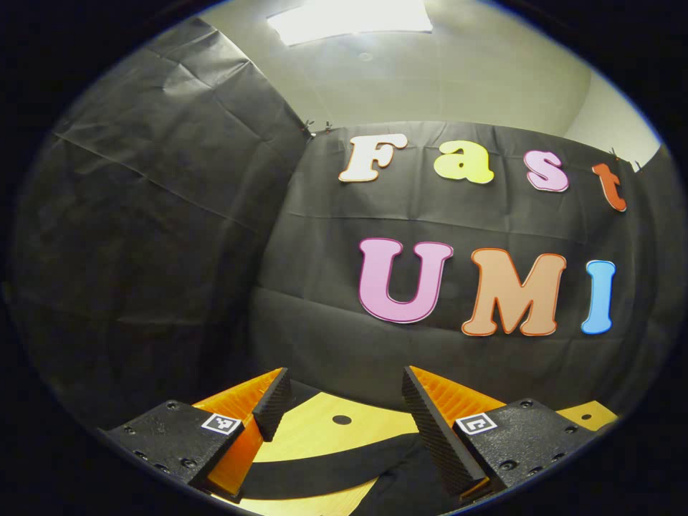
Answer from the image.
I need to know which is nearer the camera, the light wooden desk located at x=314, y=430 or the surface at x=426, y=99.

light wooden desk located at x=314, y=430

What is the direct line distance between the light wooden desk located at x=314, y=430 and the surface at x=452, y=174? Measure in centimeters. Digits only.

100.3

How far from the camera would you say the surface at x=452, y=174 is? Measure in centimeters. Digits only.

69.5

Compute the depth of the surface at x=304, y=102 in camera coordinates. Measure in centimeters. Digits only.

99.9

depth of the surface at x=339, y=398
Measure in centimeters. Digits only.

64.2

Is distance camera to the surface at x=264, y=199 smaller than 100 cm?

yes

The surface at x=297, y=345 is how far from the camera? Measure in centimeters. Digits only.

76.9

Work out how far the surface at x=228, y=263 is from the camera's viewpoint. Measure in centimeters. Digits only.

71.7

